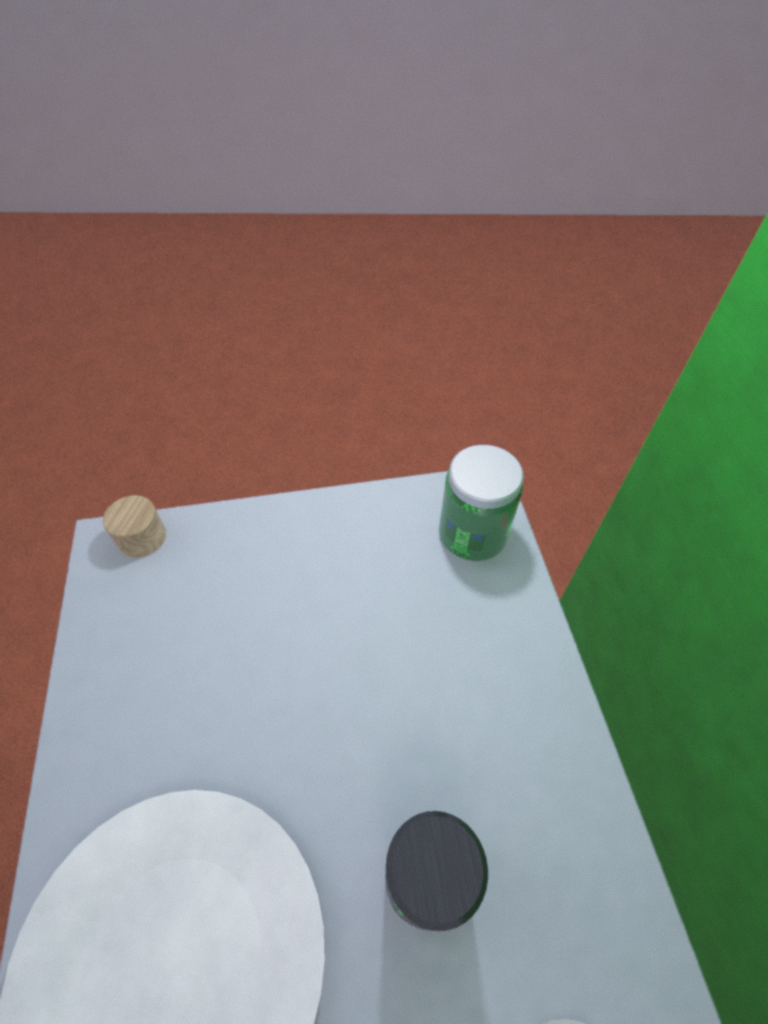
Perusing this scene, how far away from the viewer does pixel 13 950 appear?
42.7 centimetres

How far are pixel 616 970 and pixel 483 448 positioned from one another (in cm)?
44.3

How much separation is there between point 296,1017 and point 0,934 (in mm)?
897

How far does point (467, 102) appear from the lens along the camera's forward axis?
2.053 m

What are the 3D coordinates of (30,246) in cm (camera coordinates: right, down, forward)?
(-136.4, -102.5, 223.1)

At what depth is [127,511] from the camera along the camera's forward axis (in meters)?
0.626

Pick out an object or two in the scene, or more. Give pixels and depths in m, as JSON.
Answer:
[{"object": "can", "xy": [436, 871], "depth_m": 0.367}]

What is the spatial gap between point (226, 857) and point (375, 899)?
0.125 metres

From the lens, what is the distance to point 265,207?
235.9 cm

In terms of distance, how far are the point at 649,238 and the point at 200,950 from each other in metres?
2.589

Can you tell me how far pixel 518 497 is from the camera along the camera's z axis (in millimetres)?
575

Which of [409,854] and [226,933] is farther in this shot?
[226,933]

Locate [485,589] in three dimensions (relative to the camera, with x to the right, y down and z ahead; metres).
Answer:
(0.109, 0.083, 0.621)

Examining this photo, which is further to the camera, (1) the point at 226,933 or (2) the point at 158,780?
(2) the point at 158,780

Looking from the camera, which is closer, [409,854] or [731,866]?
[409,854]

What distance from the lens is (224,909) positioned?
45.3 cm

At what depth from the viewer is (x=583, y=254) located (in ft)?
7.214

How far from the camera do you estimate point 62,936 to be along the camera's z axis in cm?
43.7
